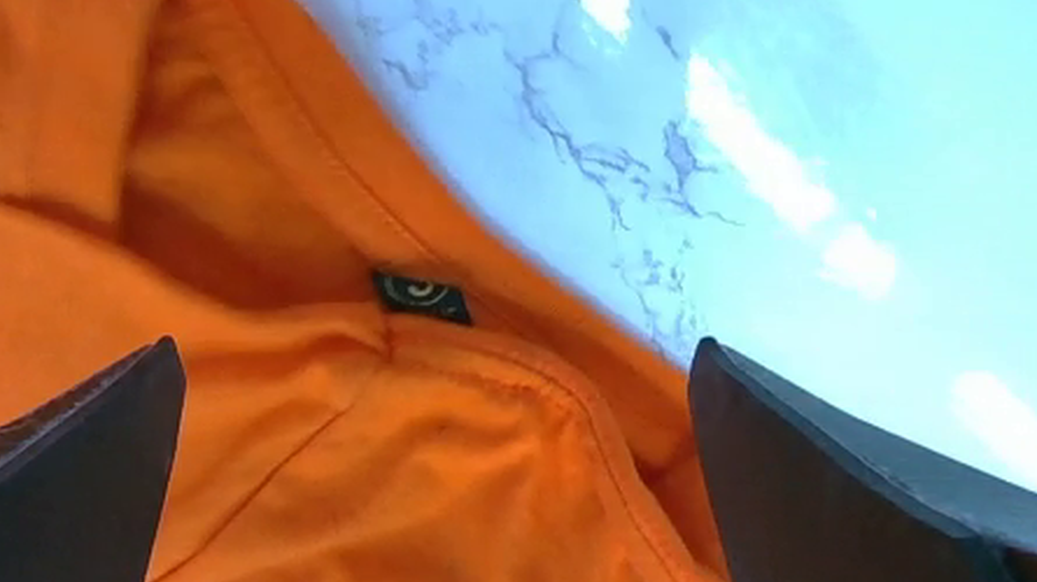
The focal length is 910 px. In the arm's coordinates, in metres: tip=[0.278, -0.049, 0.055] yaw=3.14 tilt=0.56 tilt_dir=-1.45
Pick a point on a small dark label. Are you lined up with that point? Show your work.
Small dark label: pixel (408, 296)
Going straight down, the gripper lands at: (446, 294)
Error right in the image ≈ -0.008 m
Error up in the image ≈ 0.000 m
Image right, in the arm's axes = (cos(yaw), sin(yaw)) = (cos(3.14), sin(3.14)) = (-1.000, 0.002)
Image up, in the arm's axes = (-sin(yaw), cos(yaw)) = (-0.002, -1.000)
Move = error right · image right + error up · image up = -0.008 · (-1.000, 0.002) + 0.000 · (-0.002, -1.000) = (0.008, 0.000) m
Goal = tip + move = (0.278, -0.049) + (0.008, 0.000) = (0.286, -0.049) m
Distance to move = √(0.008² + 0.000²) = 0.008 m
Lined up (within 0.02 m)? 0.008 < 0.02, so yes
